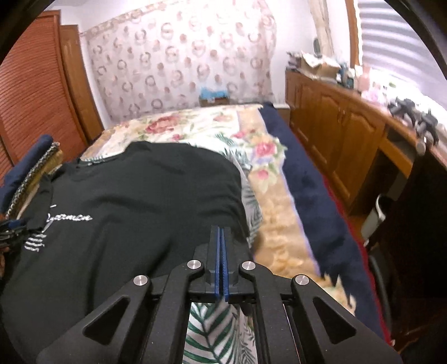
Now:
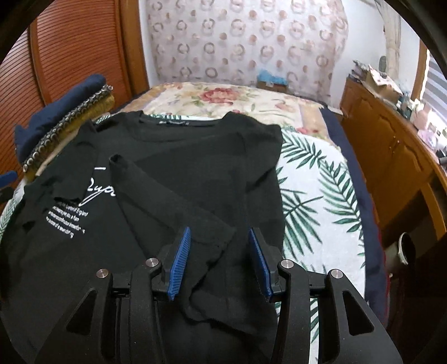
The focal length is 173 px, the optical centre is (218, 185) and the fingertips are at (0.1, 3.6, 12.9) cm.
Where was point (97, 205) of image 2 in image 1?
[51, 228]
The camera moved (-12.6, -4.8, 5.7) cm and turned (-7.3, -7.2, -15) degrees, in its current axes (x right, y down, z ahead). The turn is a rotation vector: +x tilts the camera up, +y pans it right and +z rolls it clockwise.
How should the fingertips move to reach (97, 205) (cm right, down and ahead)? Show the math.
Same point in image 1: (51, 228)
Lens distortion: too large to triangulate
Estimated depth ≈ 15.8 cm
Right of the camera ≈ -13.7 cm
Down from the camera ≈ 2.2 cm
Offset = (right, down, depth) - fingertips = (-13.7, 2.2, 15.8) - (0.1, 3.6, 12.9) = (-13.8, -1.4, 2.9) cm
Would closing now pinch that exact spot? no
